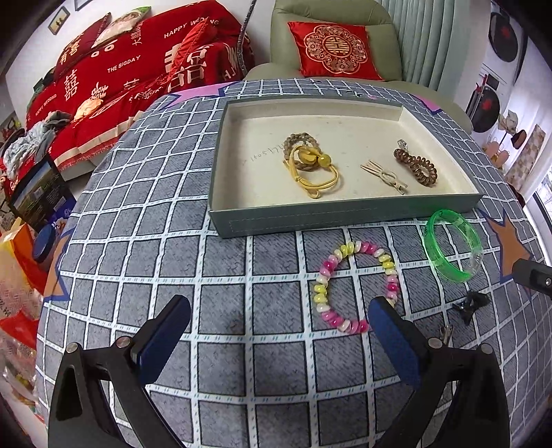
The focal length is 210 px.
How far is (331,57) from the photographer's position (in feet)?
2.25

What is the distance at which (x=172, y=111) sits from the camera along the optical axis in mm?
322

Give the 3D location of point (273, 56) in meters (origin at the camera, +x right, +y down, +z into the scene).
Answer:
(-0.024, -0.944, 0.824)

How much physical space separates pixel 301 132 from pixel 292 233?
150 millimetres

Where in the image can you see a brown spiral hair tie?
(416, 165)

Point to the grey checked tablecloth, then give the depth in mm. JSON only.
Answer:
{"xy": [137, 206], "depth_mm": 191}

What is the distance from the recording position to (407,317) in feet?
0.42

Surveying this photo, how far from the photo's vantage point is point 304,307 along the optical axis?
0.451 feet

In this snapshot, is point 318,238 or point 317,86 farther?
point 317,86

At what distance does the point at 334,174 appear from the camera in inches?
7.62

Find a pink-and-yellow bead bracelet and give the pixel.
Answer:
(324, 275)

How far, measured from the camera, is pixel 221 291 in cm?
14.5

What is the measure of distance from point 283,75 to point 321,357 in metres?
0.78

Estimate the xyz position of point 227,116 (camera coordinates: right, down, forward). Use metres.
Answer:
(-0.066, -0.156, 0.241)

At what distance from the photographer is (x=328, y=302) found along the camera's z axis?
138 millimetres

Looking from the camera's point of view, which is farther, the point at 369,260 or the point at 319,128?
the point at 319,128

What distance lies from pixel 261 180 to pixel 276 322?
129mm

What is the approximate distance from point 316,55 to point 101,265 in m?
1.05

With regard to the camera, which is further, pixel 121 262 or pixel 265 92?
pixel 265 92

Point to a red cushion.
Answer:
(334,48)

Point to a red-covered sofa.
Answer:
(120, 75)

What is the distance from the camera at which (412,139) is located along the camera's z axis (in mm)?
256

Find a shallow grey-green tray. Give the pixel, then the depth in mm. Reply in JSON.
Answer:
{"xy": [345, 214], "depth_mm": 155}
